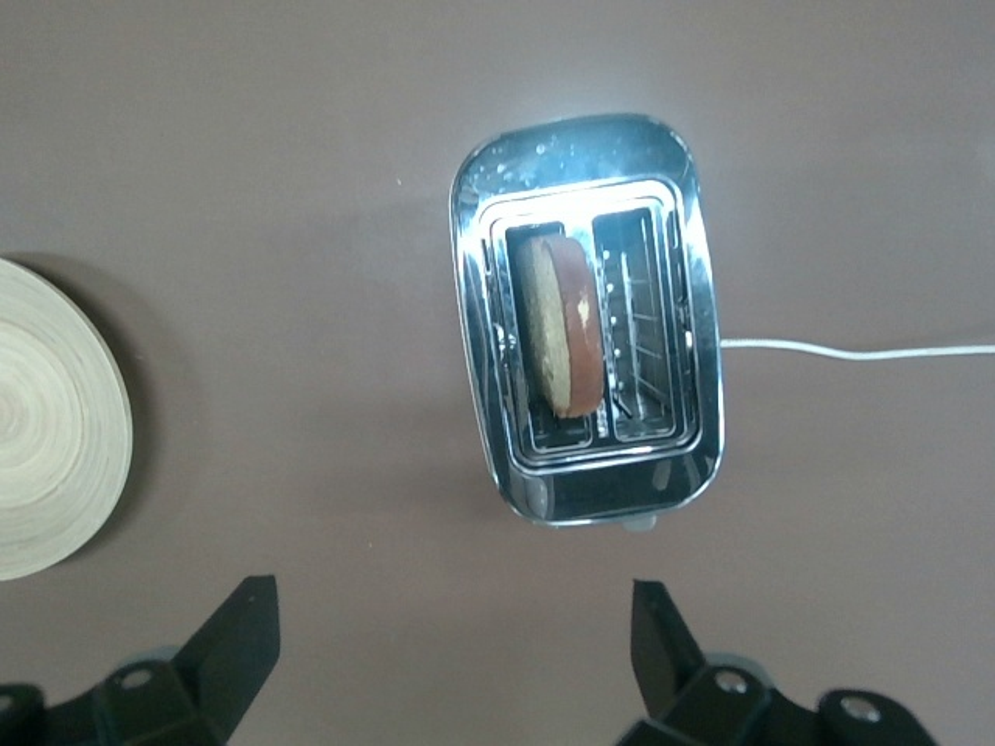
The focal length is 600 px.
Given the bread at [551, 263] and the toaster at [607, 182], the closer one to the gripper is the bread.
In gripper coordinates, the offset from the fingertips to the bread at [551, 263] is 39 mm right, 101 mm up and 170 mm forward.
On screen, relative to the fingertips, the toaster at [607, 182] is higher.
